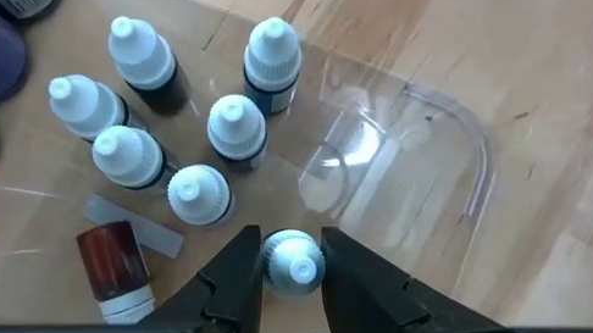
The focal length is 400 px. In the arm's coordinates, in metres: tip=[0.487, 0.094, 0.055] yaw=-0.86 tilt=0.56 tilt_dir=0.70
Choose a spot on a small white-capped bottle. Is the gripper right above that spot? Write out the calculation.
Small white-capped bottle: at (273, 51)
Going straight down, the gripper lands at: (298, 248)
Error right in the image ≈ -0.006 m
Error up in the image ≈ 0.056 m
Image right, in the arm's axes = (cos(yaw), sin(yaw)) = (cos(-0.86), sin(-0.86)) = (0.652, -0.758)
Image up, in the arm's axes = (-sin(yaw), cos(yaw)) = (0.758, 0.652)
Move = error right × image right + error up × image up = -0.006 × (0.652, -0.758) + 0.056 × (0.758, 0.652) = (0.039, 0.041) m
Target = tip + move = (0.487, 0.094) + (0.039, 0.041) = (0.526, 0.135) m
Length of the move = √(0.039² + 0.041²) = 0.057 m
Lined up (within 0.02 m)? 0.057 ≥ 0.02, so no
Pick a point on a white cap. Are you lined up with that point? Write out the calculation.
White cap: at (140, 53)
Going straight down, the gripper lands at: (298, 248)
Error right in the image ≈ -0.045 m
Error up in the image ≈ 0.056 m
Image right, in the arm's axes = (cos(yaw), sin(yaw)) = (cos(-0.86), sin(-0.86)) = (0.652, -0.758)
Image up, in the arm's axes = (-sin(yaw), cos(yaw)) = (0.758, 0.652)
Move = error right × image right + error up × image up = -0.045 × (0.652, -0.758) + 0.056 × (0.758, 0.652) = (0.013, 0.071) m
Target = tip + move = (0.487, 0.094) + (0.013, 0.071) = (0.500, 0.165) m
Length of the move = √(0.013² + 0.071²) = 0.072 m
Lined up (within 0.02 m)? 0.072 ≥ 0.02, so no
